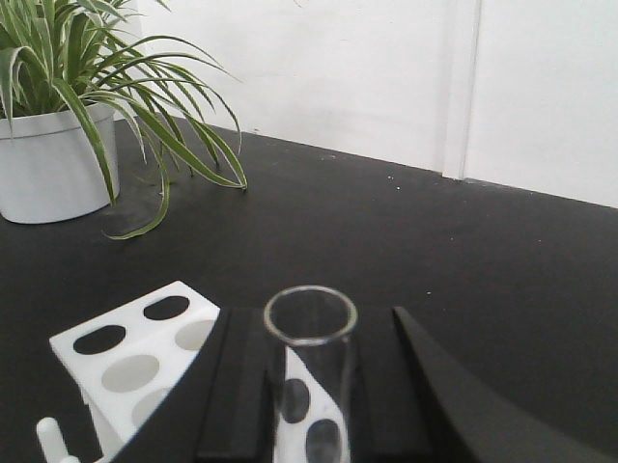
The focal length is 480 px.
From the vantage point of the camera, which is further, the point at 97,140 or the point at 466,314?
the point at 97,140

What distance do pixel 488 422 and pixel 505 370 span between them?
0.29 metres

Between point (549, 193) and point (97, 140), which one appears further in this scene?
point (549, 193)

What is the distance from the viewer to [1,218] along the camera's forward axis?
1.935 ft

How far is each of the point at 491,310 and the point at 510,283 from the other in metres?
0.05

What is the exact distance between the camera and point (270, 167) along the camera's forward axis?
0.73 metres

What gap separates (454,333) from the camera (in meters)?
0.36

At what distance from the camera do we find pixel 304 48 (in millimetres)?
762

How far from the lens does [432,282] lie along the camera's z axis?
1.401 ft

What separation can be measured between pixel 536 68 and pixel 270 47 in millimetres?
431

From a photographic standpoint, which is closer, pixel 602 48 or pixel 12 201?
pixel 602 48

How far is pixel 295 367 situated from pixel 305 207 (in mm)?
497

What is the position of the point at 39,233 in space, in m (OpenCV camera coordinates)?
(-0.306, 0.020, 0.546)

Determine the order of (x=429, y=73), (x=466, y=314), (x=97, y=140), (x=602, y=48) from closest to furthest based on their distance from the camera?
(x=466, y=314), (x=97, y=140), (x=602, y=48), (x=429, y=73)

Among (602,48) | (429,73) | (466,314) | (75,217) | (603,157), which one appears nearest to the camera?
(466,314)

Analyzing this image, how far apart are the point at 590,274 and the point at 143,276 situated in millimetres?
409

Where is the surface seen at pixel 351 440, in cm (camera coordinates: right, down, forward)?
(0.8, 4.1, 8.7)

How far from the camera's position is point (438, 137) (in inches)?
26.02

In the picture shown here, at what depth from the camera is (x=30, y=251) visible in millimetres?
511

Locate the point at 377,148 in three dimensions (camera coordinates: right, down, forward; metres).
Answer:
(0.105, -0.105, 0.736)

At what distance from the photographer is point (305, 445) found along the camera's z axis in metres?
0.10

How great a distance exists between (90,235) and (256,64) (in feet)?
1.47

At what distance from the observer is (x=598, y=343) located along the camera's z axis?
34.6cm
